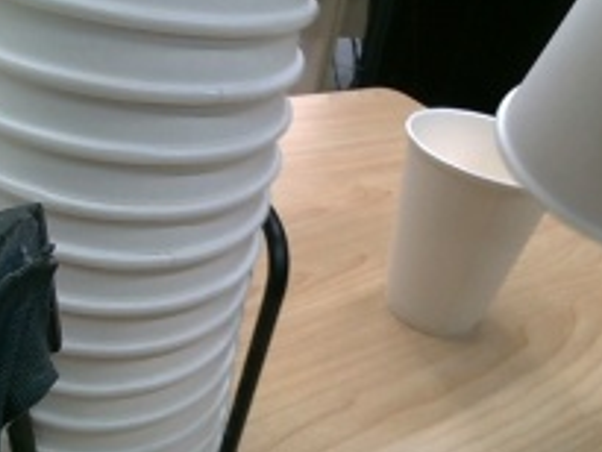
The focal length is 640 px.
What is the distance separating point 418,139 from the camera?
0.354 metres

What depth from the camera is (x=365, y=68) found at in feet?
5.650

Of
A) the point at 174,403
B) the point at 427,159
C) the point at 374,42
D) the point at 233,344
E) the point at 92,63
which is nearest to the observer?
the point at 92,63

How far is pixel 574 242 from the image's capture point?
0.496m

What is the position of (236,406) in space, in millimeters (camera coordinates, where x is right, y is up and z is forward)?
(-22, -62, 220)

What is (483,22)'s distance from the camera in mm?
1460

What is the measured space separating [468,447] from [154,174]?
23.0cm

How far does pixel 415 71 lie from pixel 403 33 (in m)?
0.104

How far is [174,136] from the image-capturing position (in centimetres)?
13.4

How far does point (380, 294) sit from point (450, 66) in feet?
4.230

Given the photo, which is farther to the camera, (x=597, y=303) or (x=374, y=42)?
(x=374, y=42)

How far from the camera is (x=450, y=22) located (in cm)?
153.6

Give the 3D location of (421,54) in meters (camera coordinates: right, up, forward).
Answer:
(0.311, 0.444, 1.637)

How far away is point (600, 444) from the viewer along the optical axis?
318 mm

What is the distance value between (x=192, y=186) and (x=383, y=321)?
0.812 ft

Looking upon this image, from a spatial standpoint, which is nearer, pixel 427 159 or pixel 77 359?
pixel 77 359

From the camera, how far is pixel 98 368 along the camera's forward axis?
0.535ft

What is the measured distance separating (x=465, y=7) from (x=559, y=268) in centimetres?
118.2

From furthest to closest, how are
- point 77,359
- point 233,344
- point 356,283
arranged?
point 356,283
point 233,344
point 77,359

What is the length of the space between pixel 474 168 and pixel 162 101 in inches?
10.83

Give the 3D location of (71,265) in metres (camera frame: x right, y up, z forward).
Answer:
(-0.052, -0.009, 0.146)

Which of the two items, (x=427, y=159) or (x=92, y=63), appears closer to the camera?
(x=92, y=63)

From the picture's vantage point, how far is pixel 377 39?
5.454ft
